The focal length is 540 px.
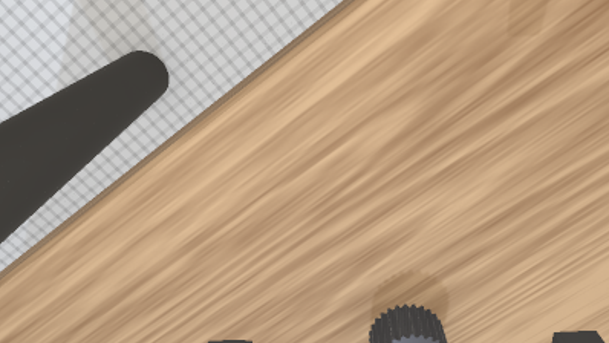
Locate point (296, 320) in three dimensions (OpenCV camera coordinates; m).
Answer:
(-0.003, 0.059, 0.212)

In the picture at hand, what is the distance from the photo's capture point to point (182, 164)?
0.620ft

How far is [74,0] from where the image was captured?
0.956 m

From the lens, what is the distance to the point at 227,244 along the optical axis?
20.0cm

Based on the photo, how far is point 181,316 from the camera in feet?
0.699

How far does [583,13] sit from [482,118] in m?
0.045

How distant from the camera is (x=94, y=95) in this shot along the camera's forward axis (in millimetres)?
729

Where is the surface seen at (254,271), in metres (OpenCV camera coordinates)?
(-0.018, 0.038, 0.204)

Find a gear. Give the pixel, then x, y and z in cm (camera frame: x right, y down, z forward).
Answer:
[404,339], at (3.6, 6.1, 19.2)

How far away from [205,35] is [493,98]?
852 mm

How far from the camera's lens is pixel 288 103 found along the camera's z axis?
0.588 feet

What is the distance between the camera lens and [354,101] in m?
0.178

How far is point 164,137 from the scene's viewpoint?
1042 millimetres
